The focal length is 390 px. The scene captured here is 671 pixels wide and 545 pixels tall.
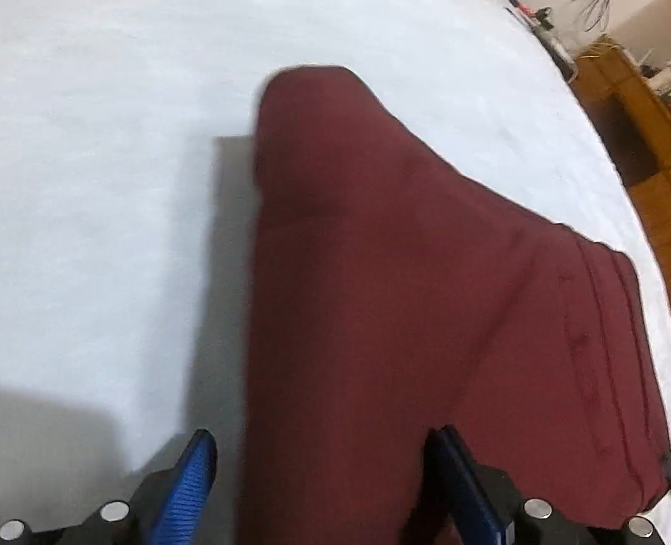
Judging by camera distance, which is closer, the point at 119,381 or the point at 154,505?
the point at 154,505

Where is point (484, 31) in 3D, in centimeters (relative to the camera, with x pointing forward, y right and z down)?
(62.5, 29.7, -49.5)

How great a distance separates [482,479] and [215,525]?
0.101 m

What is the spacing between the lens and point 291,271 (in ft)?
0.434

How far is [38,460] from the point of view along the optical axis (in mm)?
96

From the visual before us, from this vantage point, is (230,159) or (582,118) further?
(582,118)

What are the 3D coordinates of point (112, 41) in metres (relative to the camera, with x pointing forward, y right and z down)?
(0.196, -0.147, -0.165)

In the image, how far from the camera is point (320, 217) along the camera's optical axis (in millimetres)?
140

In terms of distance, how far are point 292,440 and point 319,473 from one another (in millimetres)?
13

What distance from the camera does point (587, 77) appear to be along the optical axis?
159.5 cm

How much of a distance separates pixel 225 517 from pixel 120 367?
7.2 centimetres

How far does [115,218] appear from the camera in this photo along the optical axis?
15.4cm

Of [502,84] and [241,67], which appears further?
[502,84]

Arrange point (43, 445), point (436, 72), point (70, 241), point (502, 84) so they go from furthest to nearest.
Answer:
1. point (502, 84)
2. point (436, 72)
3. point (70, 241)
4. point (43, 445)

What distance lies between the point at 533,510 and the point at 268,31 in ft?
1.145

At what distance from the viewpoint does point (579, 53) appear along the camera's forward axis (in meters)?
1.584

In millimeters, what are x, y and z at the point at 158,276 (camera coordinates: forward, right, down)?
(154, -76, 0)

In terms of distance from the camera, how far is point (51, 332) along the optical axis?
120 millimetres

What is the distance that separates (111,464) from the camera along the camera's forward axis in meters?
0.111

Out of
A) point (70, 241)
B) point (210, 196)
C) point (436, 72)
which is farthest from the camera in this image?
point (436, 72)

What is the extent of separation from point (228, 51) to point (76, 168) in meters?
0.151

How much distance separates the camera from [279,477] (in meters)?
0.099
